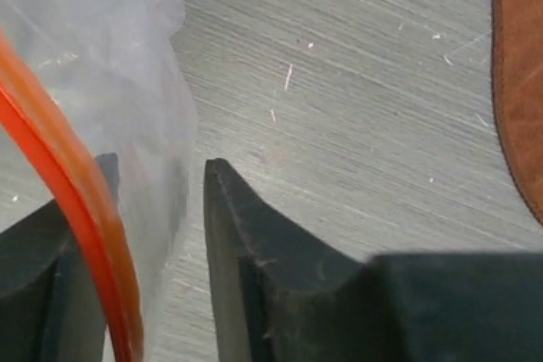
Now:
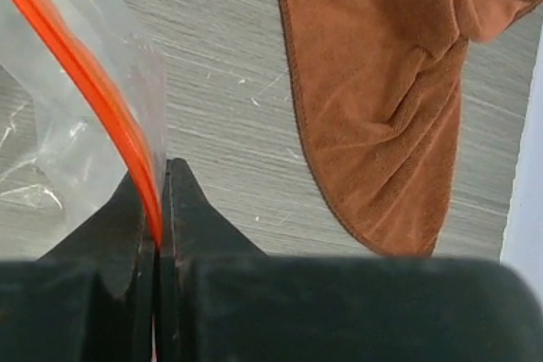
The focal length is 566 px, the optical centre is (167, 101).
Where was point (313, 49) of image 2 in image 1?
[525, 13]
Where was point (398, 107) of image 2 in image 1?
out of view
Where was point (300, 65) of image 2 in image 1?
[507, 28]
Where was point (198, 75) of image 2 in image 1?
[391, 24]
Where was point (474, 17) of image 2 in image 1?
out of view
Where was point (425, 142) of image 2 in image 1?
out of view
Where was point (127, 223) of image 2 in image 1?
on the gripper
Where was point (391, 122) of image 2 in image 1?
out of view
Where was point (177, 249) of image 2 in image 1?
on the gripper
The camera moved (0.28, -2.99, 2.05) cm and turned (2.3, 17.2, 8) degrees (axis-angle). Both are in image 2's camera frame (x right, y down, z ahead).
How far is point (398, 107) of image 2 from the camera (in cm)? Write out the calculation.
Match in image 1: out of view, so can't triangulate
Depth by eye ~ 42.9 cm
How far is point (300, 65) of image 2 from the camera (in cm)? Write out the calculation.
Match in image 1: (507, 28)
Lens distortion: small
Without the rotation = (507, 28) rotated by (-2.3, -17.2, -8) degrees = (295, 28)
Disparity in y = 28 - 65 = -37 px
Pixels from centre = 28 - 101 = -73 px
Depth = (focal length * move down - pixels from centre * move ahead) / disparity = (566 * (-2.99) - (-73) * 2.05) / (-37) = (-1692.34 - (-149.65)) / (-37) = -1542.69 / (-37) = 41.7 cm
